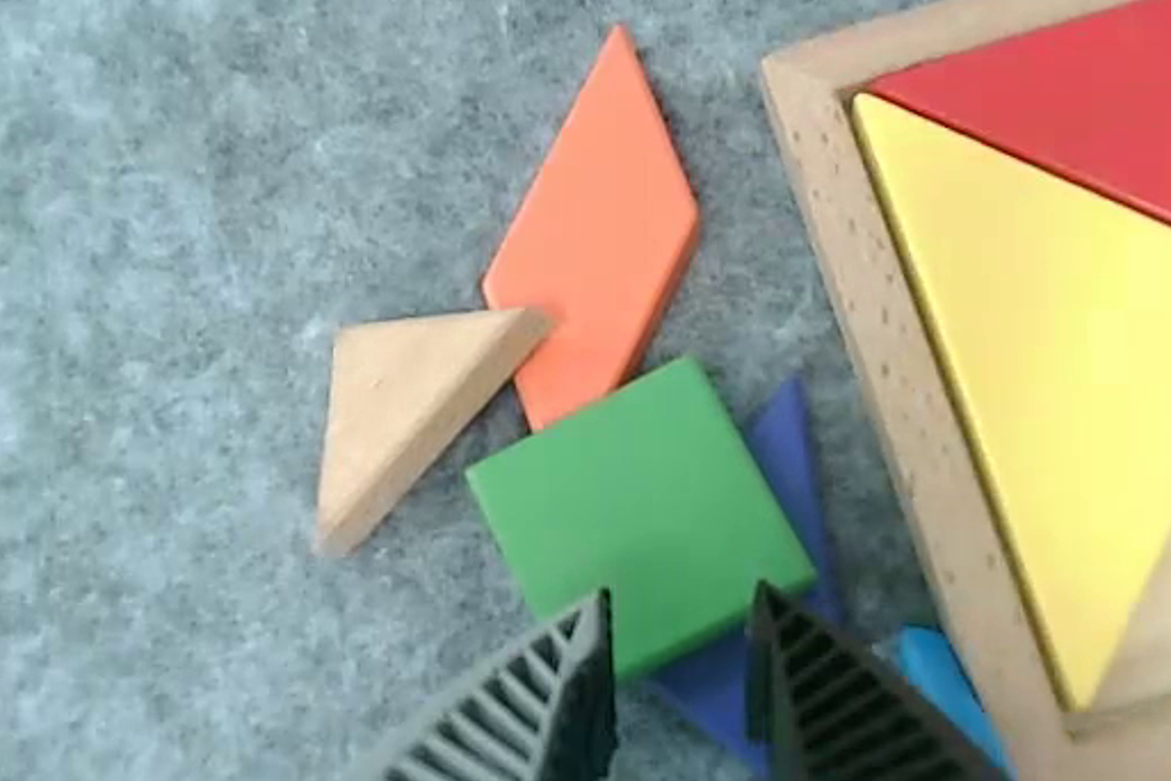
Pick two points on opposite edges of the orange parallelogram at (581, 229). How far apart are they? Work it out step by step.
Actual span: about 2.7 cm
Endpoints: (526, 201), (678, 280)
Span in the image = sqrt((678 - 526)^2 + (280 - 201)^2) = 171 px
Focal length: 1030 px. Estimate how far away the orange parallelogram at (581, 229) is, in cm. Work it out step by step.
Depth = focal length * actual span / span in the image = 1030 * 2.7 / 171 = 16.3 cm
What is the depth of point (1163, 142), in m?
0.153
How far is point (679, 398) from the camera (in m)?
0.139
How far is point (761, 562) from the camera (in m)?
0.134
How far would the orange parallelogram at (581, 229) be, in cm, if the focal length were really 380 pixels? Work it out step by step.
Depth = focal length * actual span / span in the image = 380 * 2.7 / 171 = 6.0 cm
